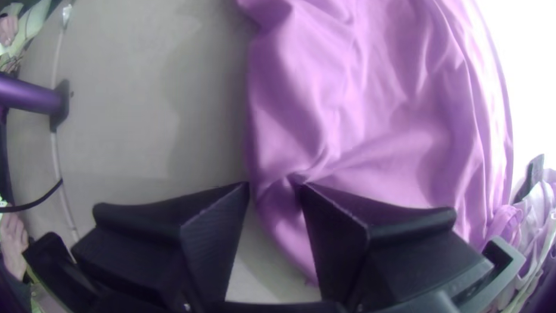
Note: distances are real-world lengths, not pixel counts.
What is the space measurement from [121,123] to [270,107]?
0.119 metres

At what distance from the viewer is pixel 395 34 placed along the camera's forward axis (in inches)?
4.58

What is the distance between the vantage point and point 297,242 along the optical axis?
0.373ft

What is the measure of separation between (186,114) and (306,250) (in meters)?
0.114

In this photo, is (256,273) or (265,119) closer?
(265,119)

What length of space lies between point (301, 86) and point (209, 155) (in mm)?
70

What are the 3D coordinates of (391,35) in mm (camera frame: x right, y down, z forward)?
(87, -88, 117)

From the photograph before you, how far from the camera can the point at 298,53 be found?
0.105 metres

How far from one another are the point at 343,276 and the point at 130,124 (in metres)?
0.160

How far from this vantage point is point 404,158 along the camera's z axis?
120 millimetres

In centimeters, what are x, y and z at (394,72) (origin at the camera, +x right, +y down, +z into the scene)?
(8.2, -5.7, 11.8)

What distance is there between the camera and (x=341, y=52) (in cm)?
11.3

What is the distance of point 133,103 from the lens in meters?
0.123

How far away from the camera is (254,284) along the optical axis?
12.9cm

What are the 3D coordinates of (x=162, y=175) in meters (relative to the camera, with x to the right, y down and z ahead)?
(-0.079, 0.015, 0.125)

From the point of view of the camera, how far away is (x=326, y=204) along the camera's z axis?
0.071 metres

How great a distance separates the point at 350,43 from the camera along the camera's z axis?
0.114 metres

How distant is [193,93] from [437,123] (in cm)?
17.6

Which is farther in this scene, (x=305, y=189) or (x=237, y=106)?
(x=237, y=106)

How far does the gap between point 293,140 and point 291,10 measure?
0.081m

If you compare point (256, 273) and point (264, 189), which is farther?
point (256, 273)
